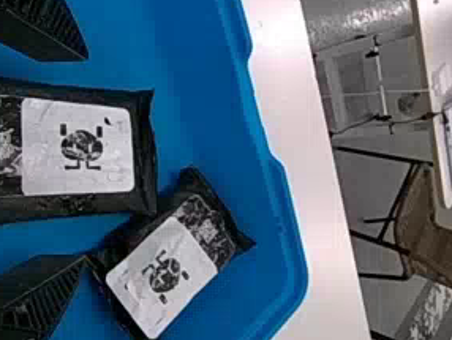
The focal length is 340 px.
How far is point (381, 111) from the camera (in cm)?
206.4
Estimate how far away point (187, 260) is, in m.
0.251
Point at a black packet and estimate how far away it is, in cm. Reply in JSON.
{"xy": [45, 147], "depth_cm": 19.1}
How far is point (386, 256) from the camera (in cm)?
228.7
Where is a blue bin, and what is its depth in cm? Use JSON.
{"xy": [161, 18], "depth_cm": 26.0}
